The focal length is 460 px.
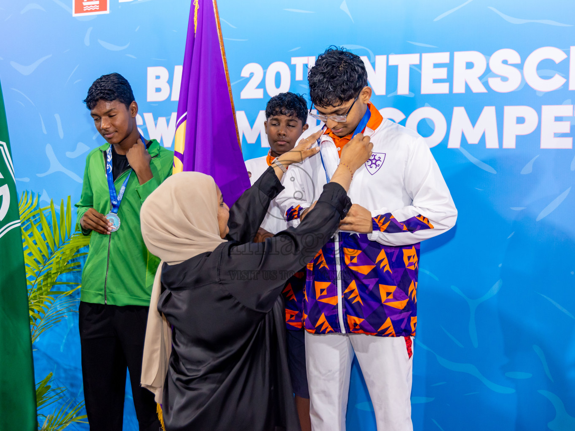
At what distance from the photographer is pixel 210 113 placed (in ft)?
6.14

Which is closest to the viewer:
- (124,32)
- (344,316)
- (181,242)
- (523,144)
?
(181,242)

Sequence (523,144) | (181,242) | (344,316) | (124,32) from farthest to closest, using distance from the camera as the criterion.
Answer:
1. (124,32)
2. (523,144)
3. (344,316)
4. (181,242)

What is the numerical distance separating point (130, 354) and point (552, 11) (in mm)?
2533

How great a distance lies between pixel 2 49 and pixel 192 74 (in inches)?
75.8

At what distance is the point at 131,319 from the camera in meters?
2.17

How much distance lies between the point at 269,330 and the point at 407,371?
57cm

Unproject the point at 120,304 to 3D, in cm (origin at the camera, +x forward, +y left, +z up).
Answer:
(214, 78, -42)

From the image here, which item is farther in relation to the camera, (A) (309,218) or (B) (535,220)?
(B) (535,220)

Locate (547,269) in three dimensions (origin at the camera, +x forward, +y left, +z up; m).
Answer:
(2.18, -1.25, -0.26)

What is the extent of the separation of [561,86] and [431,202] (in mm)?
1042

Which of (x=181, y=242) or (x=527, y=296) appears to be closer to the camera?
(x=181, y=242)

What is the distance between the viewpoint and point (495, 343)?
89.4 inches

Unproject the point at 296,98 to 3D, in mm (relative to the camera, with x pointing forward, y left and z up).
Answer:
(2322, -48, 596)

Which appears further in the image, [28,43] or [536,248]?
[28,43]

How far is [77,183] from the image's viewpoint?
2.92 metres

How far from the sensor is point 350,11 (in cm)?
235

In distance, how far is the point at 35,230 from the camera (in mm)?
2525

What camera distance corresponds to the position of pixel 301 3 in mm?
2423

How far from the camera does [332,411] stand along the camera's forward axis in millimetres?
1757

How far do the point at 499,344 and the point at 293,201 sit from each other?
1.33 metres

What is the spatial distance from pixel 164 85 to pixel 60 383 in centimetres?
203

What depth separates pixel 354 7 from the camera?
7.68 feet
